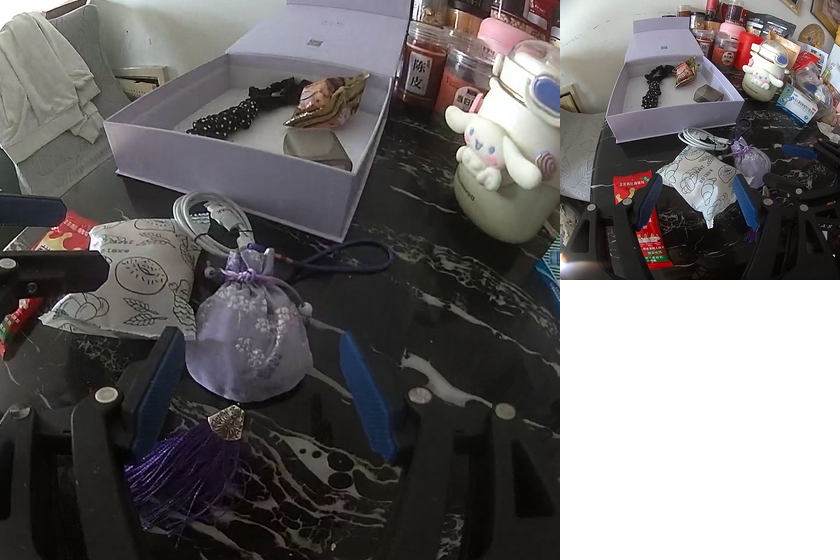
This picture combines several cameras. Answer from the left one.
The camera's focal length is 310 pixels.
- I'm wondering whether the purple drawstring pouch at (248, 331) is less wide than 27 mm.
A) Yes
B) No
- B
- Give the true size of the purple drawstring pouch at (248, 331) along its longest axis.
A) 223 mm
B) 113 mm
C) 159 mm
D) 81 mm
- D
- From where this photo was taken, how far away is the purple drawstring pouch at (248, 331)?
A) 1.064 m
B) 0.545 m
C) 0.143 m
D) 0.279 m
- C
